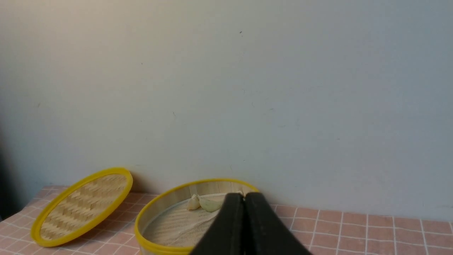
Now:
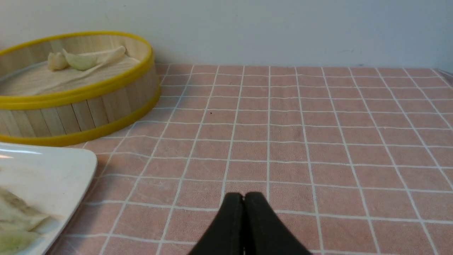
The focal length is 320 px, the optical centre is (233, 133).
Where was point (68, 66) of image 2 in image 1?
[200, 207]
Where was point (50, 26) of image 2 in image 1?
[190, 171]
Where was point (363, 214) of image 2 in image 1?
out of view
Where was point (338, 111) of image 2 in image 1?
out of view
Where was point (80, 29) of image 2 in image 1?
[210, 174]
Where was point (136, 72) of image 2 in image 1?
hidden
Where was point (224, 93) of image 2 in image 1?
[323, 243]
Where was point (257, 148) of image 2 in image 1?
out of view
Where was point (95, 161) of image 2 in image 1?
out of view
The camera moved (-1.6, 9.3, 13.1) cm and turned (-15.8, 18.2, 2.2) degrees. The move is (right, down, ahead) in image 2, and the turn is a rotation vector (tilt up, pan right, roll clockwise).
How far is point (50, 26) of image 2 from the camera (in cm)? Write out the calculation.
In image 1: (190, 171)
Lens distortion: small
Corrected for the turn = (190, 171) rotated by (15.8, -18.2, -2.2) degrees = (77, 85)
Disparity in y = 85 - 26 = 59 px
Pixels from centre = 85 - 133 = -48 px
Depth = (focal length · move down - pixels from centre · move ahead) / disparity = (320 · 9.3 - (-48) · 13.1) / 59 = (2976 - (-628.8)) / 59 = 3604.8 / 59 = 61.1 cm
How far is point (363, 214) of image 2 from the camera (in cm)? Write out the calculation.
In image 1: out of view, so can't triangulate
Estimated depth ≈ 31.0 cm
